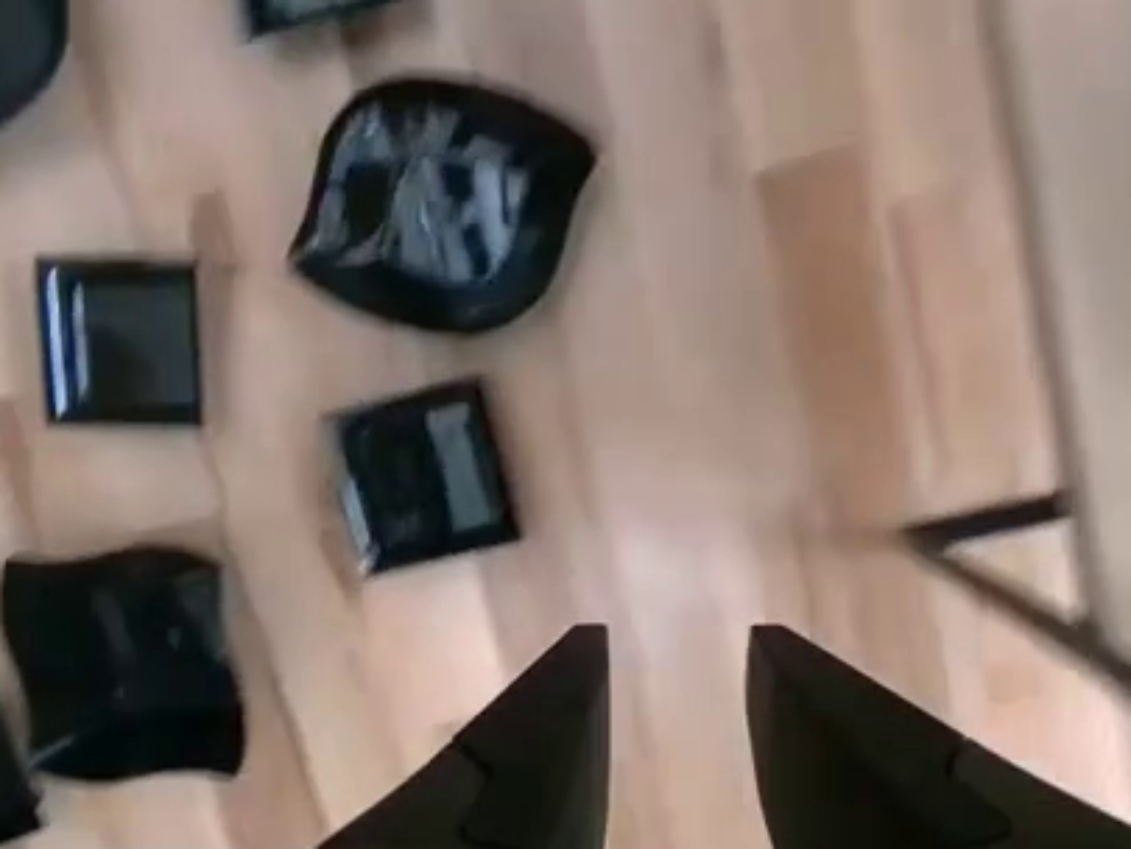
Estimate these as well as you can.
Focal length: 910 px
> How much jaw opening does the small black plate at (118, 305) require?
Roughly 2.3 inches.
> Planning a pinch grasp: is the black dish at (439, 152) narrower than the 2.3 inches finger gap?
no
